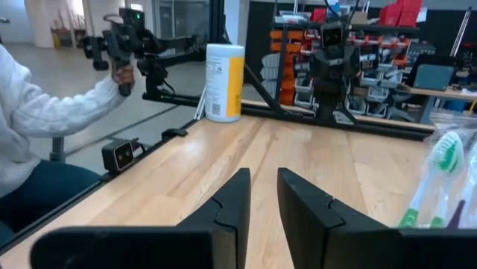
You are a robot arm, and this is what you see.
Query: Along the approach vector, what's the offset from the TCP to the toothbrush @ [456, 149]? Tell me briefly.
Result: 7.3 centimeters.
Query: Looking at the gripper, is the toothbrush @ [456, 149] off to its left or its right? Tell me briefly.
Result: Easy: right.
